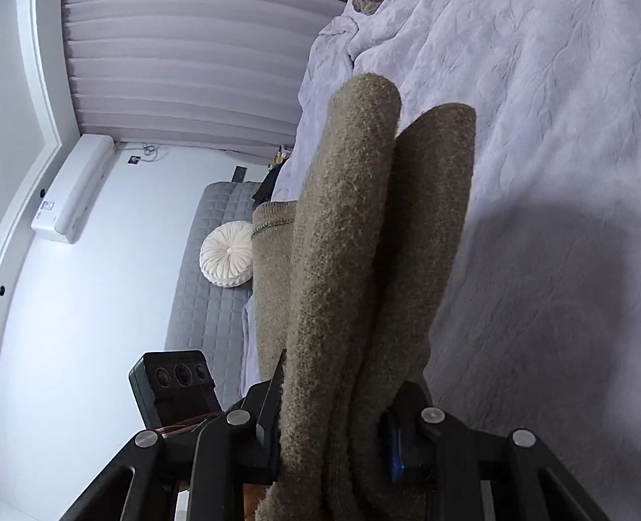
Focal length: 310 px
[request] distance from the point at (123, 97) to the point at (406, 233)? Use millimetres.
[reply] About 2431 millimetres apart.
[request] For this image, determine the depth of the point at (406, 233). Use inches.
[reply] Its depth is about 3.2 inches.
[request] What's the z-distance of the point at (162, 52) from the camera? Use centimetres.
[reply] Somewhere near 140.2 centimetres.
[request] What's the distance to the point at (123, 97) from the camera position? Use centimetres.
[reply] 165.5 centimetres from the camera.
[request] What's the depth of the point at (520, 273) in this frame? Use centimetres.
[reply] The depth is 16.7 centimetres.
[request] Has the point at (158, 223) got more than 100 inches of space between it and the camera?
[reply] no
